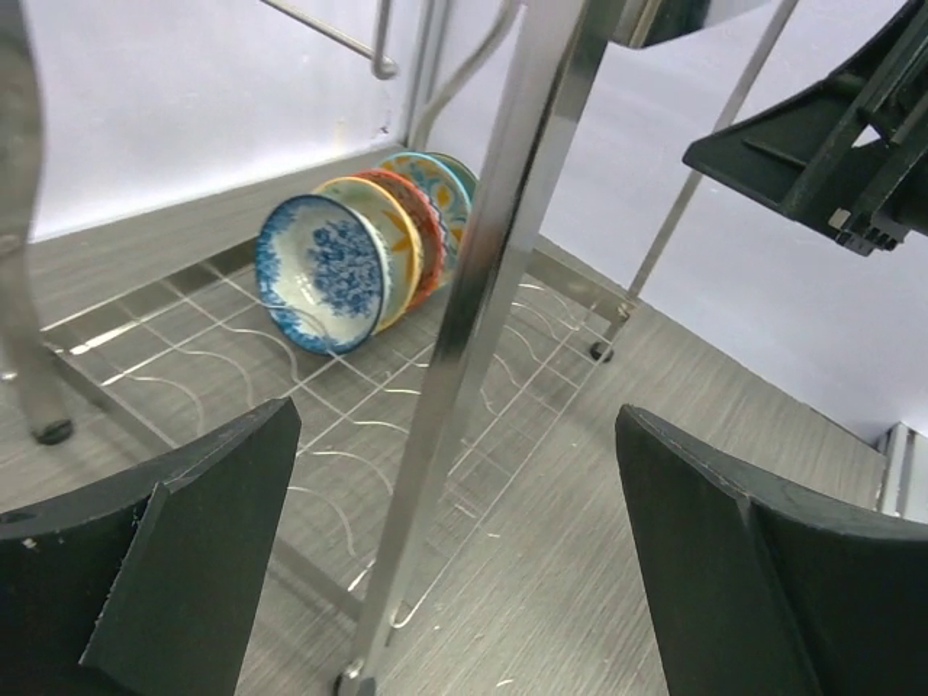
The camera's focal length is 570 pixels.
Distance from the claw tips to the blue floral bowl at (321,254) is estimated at 344 millimeters.
